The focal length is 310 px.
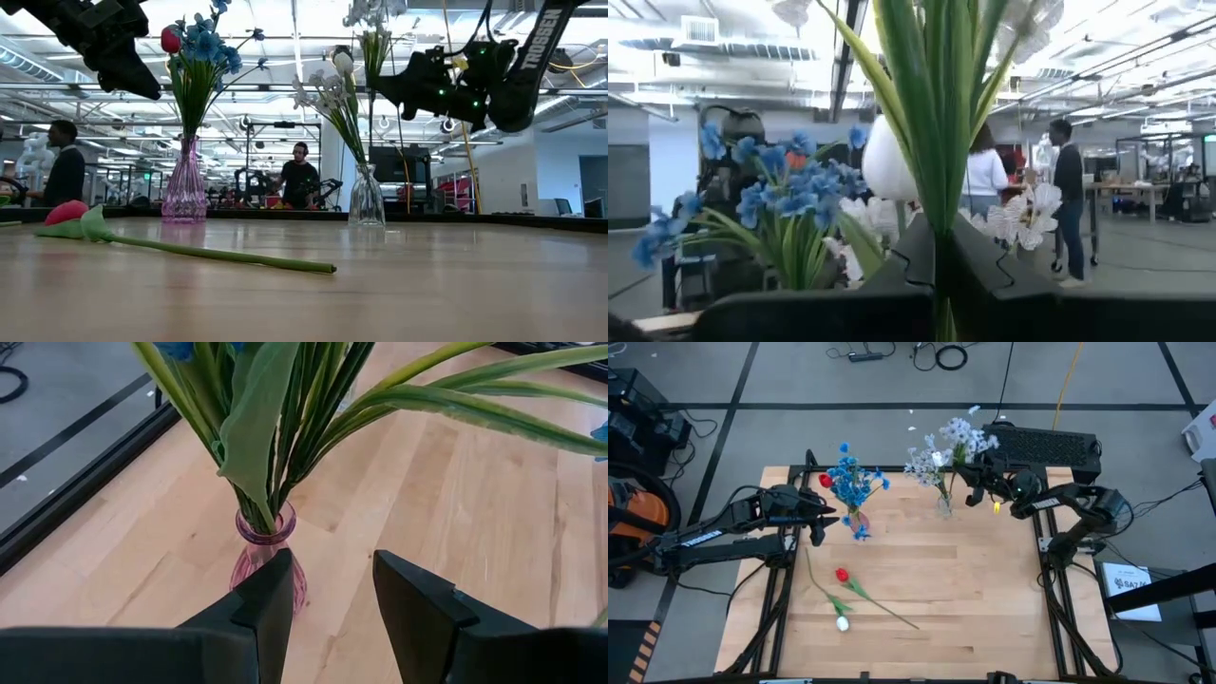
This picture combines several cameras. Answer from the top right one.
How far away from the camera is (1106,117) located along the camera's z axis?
4.778 meters

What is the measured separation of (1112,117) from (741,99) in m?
5.745

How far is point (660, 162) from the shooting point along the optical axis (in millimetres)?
4461

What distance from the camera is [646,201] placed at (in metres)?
4.391

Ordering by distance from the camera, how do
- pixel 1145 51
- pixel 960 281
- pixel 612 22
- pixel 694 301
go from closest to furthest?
1. pixel 960 281
2. pixel 694 301
3. pixel 612 22
4. pixel 1145 51

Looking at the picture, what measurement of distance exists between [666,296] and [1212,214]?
6.896m

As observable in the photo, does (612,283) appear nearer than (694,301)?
No

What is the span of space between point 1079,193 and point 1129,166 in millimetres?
2526

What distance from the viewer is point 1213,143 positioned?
4.691m

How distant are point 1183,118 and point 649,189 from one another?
8156mm

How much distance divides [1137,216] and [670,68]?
7.517 m

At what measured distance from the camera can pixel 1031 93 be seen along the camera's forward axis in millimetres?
4750

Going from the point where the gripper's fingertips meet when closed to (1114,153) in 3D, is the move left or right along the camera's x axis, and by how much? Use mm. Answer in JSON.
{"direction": "right", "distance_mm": 3141}

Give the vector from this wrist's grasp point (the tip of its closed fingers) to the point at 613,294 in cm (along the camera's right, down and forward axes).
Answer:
(-290.9, 117.1, 283.1)

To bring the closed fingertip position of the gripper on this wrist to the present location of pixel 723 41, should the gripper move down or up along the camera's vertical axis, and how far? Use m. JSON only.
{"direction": "up", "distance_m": 1.588}

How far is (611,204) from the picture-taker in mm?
4275

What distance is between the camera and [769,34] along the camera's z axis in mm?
3737

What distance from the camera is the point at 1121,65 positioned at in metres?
4.542

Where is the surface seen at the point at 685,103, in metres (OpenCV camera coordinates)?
(-3.446, -1.026, 4.565)

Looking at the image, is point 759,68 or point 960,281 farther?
point 759,68

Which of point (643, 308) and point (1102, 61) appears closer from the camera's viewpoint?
point (643, 308)

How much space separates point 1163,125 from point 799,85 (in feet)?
18.503

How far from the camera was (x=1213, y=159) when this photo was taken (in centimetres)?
469.4

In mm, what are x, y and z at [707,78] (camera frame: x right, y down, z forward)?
(-2902, -1316, 4253)

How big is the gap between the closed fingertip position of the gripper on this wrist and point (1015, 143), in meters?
4.955

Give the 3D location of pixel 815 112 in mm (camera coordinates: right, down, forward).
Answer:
(-1506, -912, 4680)

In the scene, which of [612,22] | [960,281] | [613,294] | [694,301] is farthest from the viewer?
[612,22]
